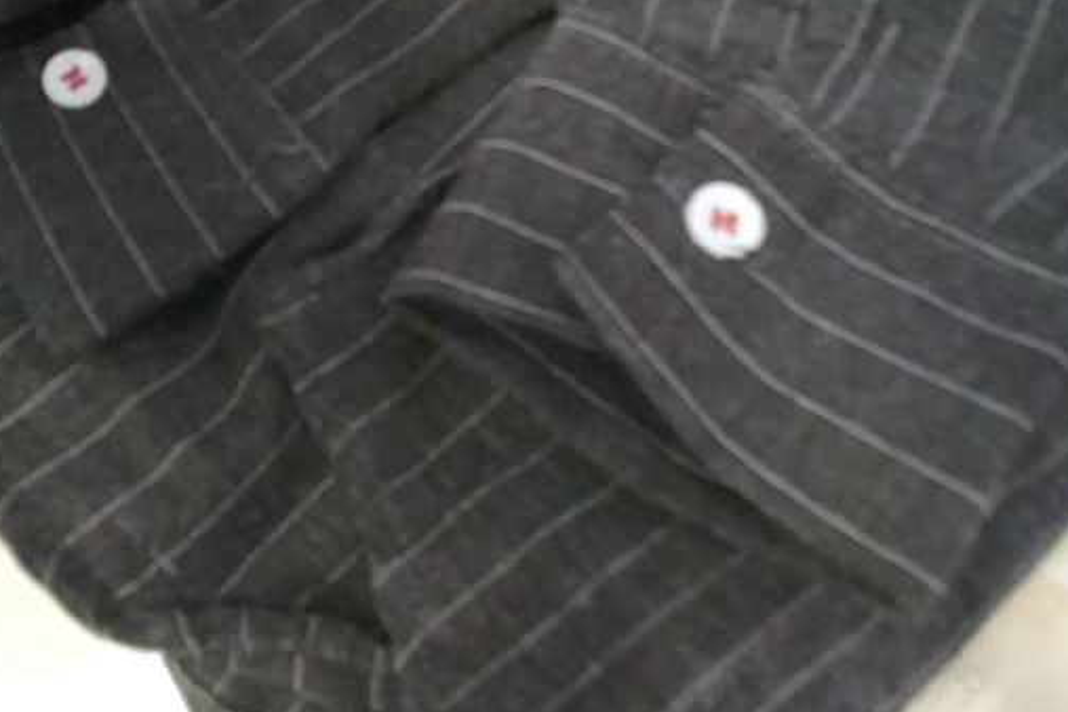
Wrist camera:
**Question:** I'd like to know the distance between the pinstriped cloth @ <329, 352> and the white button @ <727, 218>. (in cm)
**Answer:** Just about 6.3 centimetres.

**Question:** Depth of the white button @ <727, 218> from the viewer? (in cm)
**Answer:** The white button @ <727, 218> sits about 15.1 centimetres away.

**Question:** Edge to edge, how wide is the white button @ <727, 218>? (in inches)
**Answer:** I'd estimate 0.5 inches.

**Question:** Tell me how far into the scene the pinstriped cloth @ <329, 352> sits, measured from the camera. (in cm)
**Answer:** 16.3 centimetres from the camera.

